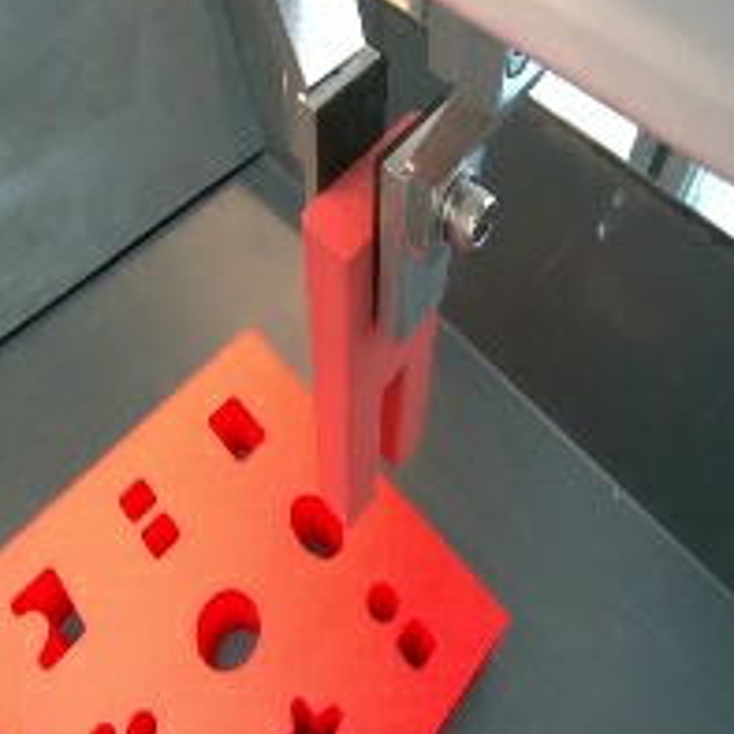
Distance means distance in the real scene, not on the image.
A straight line from the point at column 378, row 262 to the point at column 534, row 493 would be 12.9 in long.
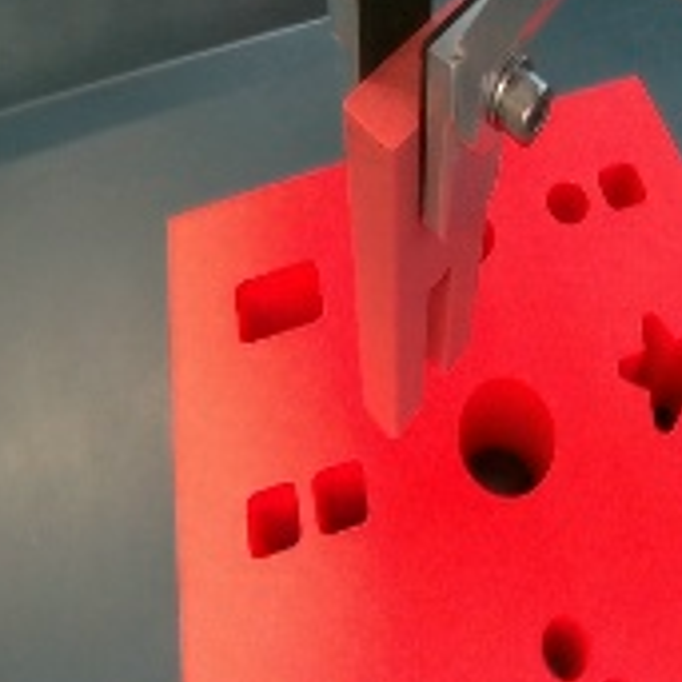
A straight line from the point at column 165, row 512 to the point at column 372, row 81 would be 8.1 in long.
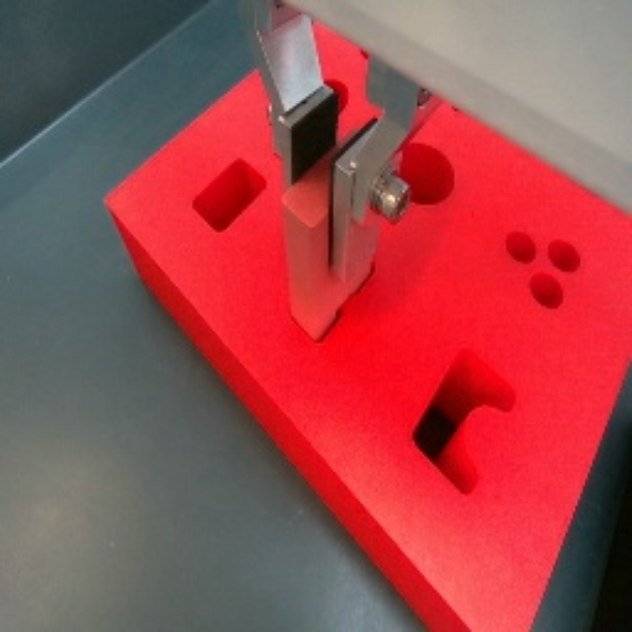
A straight line from the point at column 280, row 482 to the point at column 48, row 275 would be 6.9 in long.
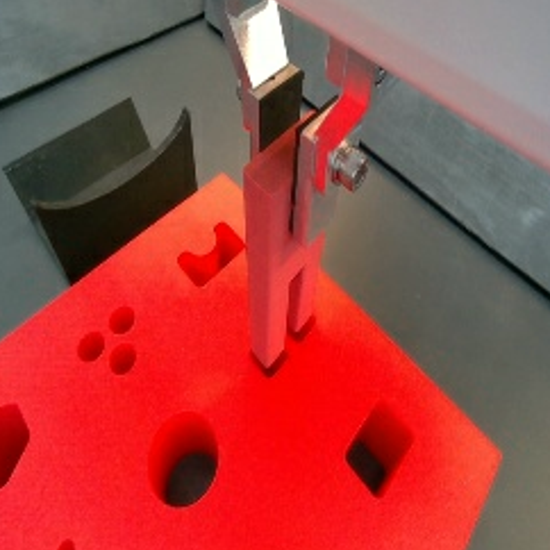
A straight line from the point at column 385, row 460 to the point at column 171, row 7 would be 18.7 in long.
